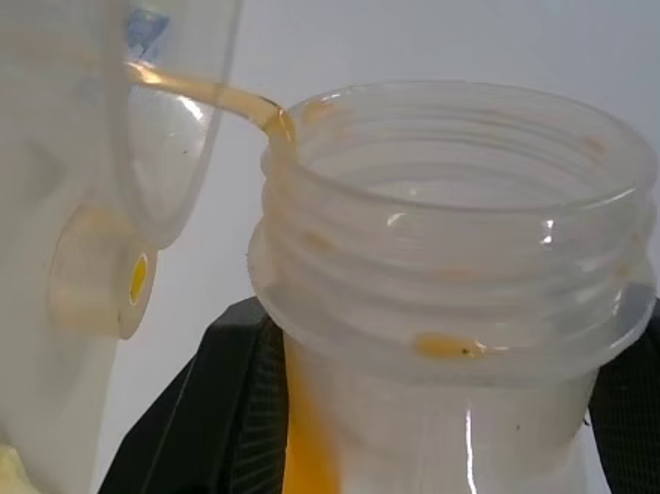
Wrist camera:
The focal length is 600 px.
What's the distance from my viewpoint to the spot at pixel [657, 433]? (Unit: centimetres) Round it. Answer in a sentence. The spot at pixel [657, 433] sits 7 cm from the camera.
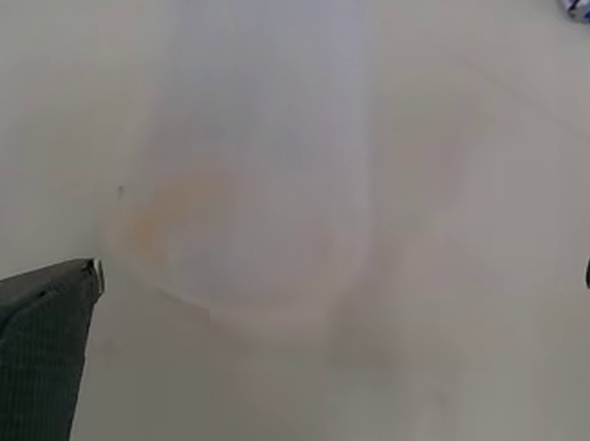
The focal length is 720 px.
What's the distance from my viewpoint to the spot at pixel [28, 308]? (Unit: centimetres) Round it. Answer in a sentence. The spot at pixel [28, 308] sits 8 cm from the camera.
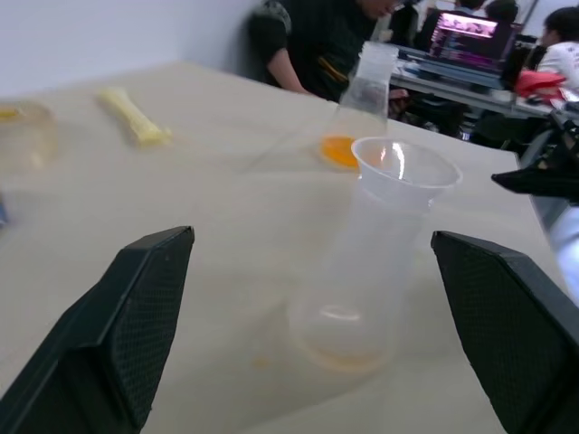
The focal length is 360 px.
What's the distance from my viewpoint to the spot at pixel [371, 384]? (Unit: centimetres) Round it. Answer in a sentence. The spot at pixel [371, 384] sits 23 cm from the camera.
